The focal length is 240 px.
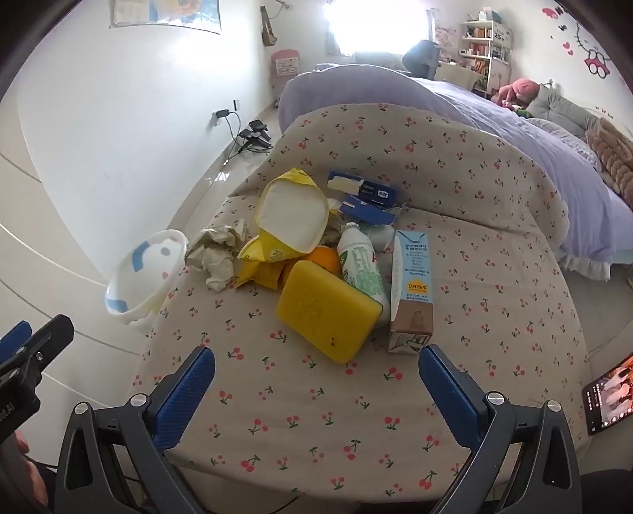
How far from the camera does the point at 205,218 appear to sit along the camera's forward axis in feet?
3.02

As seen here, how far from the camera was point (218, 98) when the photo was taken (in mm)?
1054

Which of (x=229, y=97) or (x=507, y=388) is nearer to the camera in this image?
(x=507, y=388)

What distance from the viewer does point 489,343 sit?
210 mm

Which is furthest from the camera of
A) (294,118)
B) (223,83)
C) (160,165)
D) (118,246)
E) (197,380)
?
(223,83)

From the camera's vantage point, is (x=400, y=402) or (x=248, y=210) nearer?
(x=400, y=402)

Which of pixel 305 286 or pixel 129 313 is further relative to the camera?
pixel 129 313

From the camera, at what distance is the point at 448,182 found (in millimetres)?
292

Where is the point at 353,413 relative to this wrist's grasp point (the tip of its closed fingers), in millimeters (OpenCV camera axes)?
(29, 79, 55)

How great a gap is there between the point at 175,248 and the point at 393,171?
0.39 metres

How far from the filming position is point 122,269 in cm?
34.5

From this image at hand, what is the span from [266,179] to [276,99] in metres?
2.87

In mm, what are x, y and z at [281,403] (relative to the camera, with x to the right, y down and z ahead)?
(-32, 110, 192)

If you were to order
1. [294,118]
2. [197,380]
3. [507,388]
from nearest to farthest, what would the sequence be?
[197,380], [507,388], [294,118]

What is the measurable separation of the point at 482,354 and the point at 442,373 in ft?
0.58

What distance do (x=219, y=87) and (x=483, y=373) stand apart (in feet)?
5.51

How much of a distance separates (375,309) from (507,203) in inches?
12.34

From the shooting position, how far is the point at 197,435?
6.67 inches

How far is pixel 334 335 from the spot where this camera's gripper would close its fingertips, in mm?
68

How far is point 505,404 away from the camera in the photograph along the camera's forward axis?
0.06 meters

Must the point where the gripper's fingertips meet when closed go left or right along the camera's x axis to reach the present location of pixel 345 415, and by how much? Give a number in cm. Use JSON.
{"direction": "right", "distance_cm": 2.2}

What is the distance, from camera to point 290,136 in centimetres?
31.8

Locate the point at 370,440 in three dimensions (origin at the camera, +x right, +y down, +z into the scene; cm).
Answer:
(4.3, 13.5, 16.7)

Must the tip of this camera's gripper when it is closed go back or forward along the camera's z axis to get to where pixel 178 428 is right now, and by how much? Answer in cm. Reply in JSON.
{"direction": "back", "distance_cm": 6.4}

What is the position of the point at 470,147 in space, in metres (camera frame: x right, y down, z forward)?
(0.217, -0.187, 0.262)

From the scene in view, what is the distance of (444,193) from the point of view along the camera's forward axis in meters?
0.30

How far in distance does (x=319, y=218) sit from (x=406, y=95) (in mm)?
232
